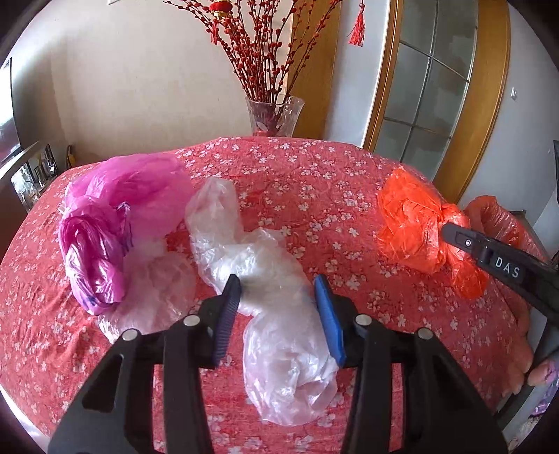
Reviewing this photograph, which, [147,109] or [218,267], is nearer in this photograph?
[218,267]

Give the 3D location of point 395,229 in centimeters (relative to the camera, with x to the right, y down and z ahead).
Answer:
(11.0, 0.1, 18.0)

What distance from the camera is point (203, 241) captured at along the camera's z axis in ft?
0.464

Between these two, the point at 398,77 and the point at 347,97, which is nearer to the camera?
the point at 347,97

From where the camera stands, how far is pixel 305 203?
0.704ft

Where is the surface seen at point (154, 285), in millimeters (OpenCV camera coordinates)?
(-85, 39, 127)

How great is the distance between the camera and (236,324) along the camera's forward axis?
0.127 m

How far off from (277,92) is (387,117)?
97.5 centimetres

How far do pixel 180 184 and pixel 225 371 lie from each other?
148 millimetres

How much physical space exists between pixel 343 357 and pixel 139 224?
15.2cm

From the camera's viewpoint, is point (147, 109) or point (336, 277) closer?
point (336, 277)

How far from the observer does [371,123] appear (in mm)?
761

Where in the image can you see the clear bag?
(266, 279)

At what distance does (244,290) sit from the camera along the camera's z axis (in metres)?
0.121

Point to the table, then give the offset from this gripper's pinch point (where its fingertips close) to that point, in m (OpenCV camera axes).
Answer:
(297, 175), offset (0.023, -0.098, 0.118)

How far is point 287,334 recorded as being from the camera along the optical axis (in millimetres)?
100

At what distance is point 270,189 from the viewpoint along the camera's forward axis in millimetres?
227

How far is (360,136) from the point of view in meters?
0.819

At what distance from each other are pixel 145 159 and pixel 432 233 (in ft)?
0.905
